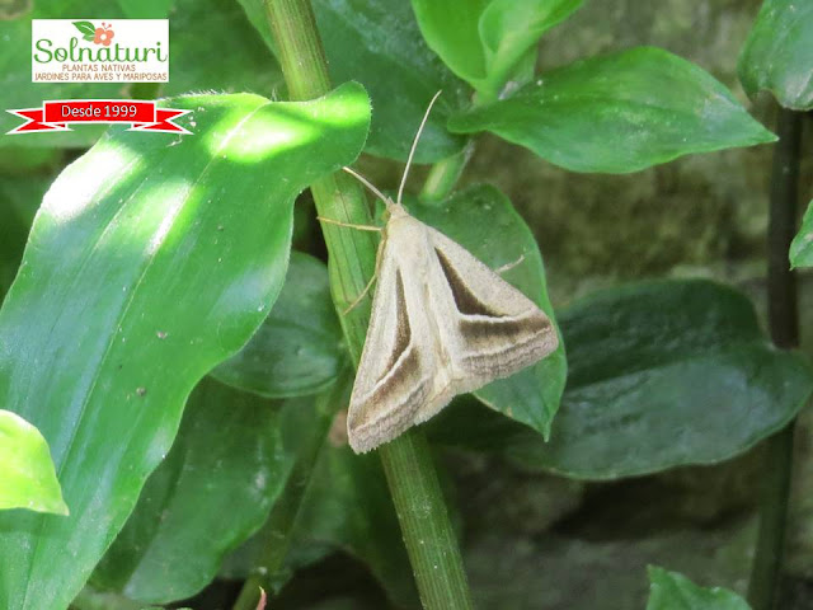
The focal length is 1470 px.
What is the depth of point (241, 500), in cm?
19.3
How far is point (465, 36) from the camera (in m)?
0.175
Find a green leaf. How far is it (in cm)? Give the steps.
Location: (619, 113)
Endpoints: (451, 118), (771, 134)
Span in pixels = √((771 - 451)² + (134 - 118)²) = 320 px
Real span ≈ 3.7 cm
Distance = focal length · real span / span in pixels = 1470 · 3.7 / 320 = 17.0 cm
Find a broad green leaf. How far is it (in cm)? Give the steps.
Location: (654, 385)
Endpoints: (436, 439), (799, 355)
Span in pixels = √((799 - 436)² + (439 - 355)²) = 373 px
Real span ≈ 5.3 cm
Distance = focal length · real span / span in pixels = 1470 · 5.3 / 373 = 20.9 cm
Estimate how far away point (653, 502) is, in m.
0.255
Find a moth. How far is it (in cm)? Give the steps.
Location: (435, 328)
Endpoints: (394, 437), (435, 97)
Span in pixels = √((435 - 394)² + (437 - 97)²) = 342 px
Real span ≈ 4.0 cm
Distance = focal length · real span / span in pixels = 1470 · 4.0 / 342 = 17.2 cm
